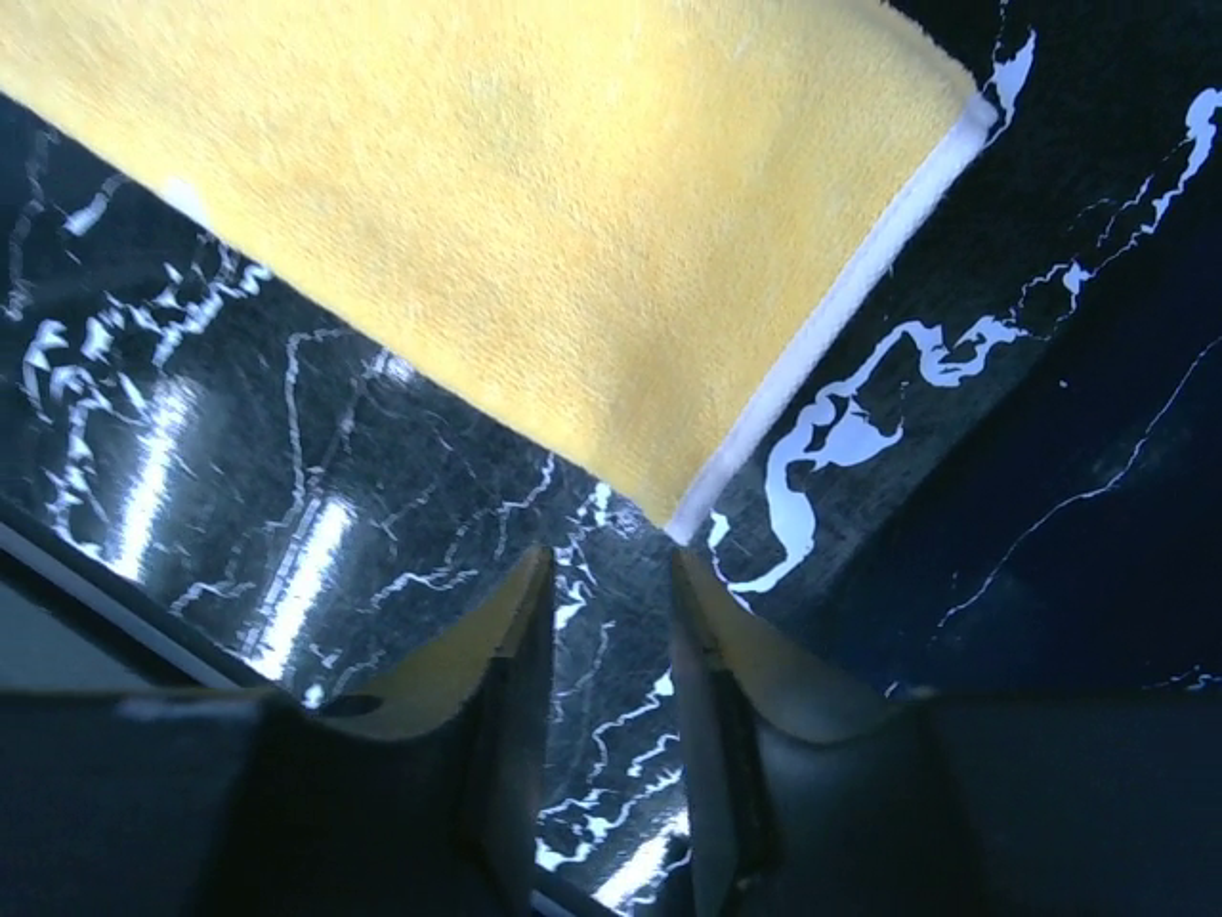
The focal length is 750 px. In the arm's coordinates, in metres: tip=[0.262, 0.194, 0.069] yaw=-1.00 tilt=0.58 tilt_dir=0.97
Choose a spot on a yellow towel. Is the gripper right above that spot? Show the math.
Yellow towel: at (613, 214)
Where the gripper would land: (644, 504)
Error right in the image: about -0.008 m
Error up in the image: about 0.065 m
Image right, in the arm's axes = (cos(yaw), sin(yaw)) = (cos(-1.00), sin(-1.00)) = (0.540, -0.841)
Image up, in the arm's axes = (-sin(yaw), cos(yaw)) = (0.841, 0.540)
Move = error right * image right + error up * image up = -0.008 * (0.540, -0.841) + 0.065 * (0.841, 0.540) = (0.050, 0.042) m
New position = tip + move = (0.262, 0.194) + (0.050, 0.042) = (0.312, 0.236) m
Distance to move = sqrt(0.050^2 + 0.042^2) = 0.065 m
Lined up (within 0.02 m)? 0.065 >= 0.02, so no
